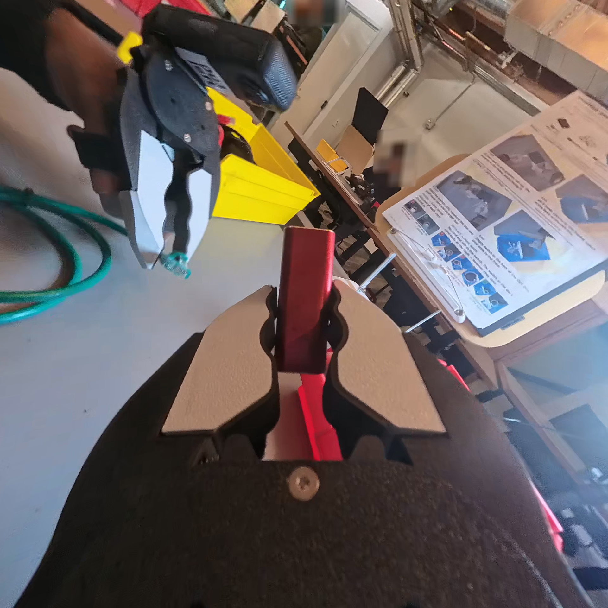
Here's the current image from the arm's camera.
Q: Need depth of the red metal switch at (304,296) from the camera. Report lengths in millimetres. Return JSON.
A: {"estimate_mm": 111}
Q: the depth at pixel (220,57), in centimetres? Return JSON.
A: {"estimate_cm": 15.9}
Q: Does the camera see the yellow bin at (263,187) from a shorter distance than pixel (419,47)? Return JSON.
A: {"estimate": true}
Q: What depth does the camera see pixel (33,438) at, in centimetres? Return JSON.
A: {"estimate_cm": 13.0}
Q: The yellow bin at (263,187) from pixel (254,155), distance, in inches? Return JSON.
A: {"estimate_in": 9.6}
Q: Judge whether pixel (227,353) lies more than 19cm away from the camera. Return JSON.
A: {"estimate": false}
